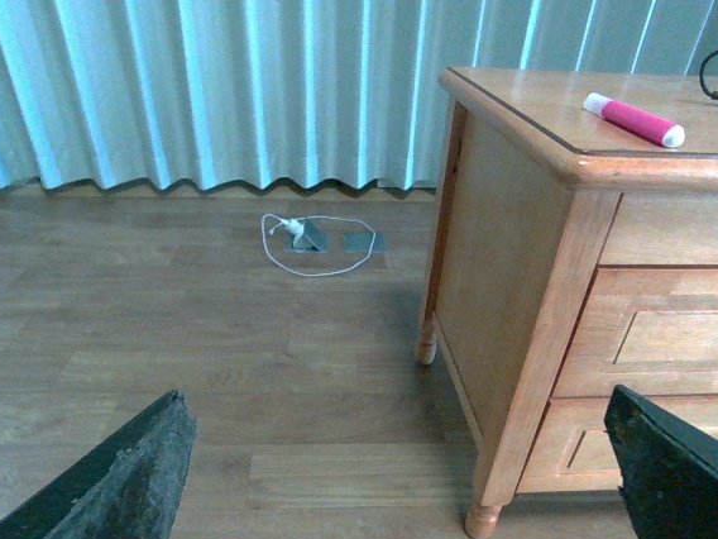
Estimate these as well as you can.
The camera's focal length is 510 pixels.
Question: What's the left-right separation from the fingertips to the pink marker (cm)? Number only. Use signs: + is right.
Answer: +22.6

Question: Estimate how much forward motion is left before the fingertips draw level with the pink marker. In cm, please. Number only.
Answer: 31.3

